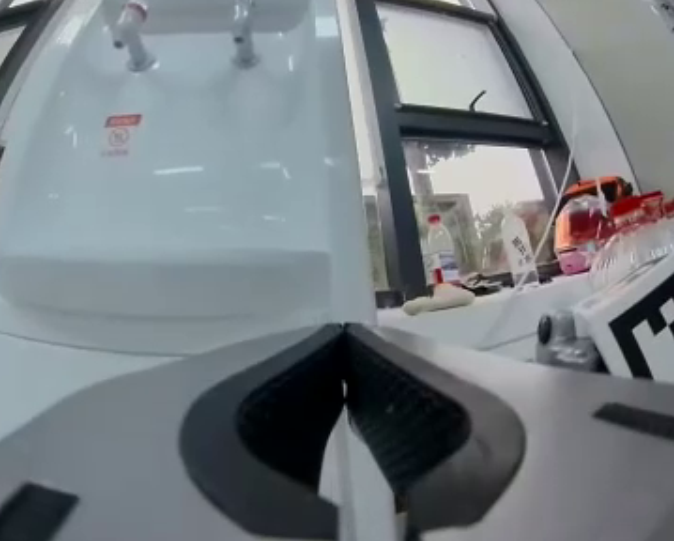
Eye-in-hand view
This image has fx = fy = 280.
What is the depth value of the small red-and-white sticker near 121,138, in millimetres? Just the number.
186

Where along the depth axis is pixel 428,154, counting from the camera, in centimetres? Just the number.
101.5

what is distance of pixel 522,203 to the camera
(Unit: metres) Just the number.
1.104

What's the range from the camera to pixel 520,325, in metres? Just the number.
0.568

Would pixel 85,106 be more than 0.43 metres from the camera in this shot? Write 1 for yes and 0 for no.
0

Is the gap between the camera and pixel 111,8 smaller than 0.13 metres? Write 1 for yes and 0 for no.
0

